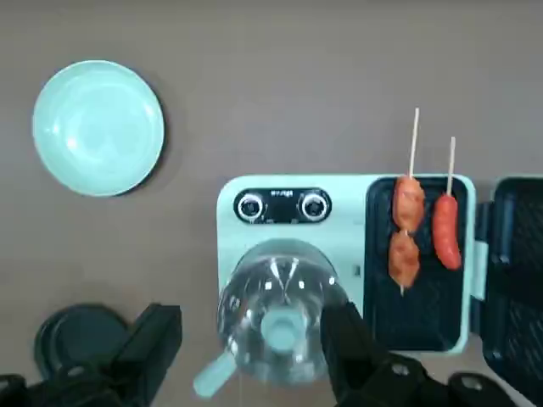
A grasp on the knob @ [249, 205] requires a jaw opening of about 37 millimeters.
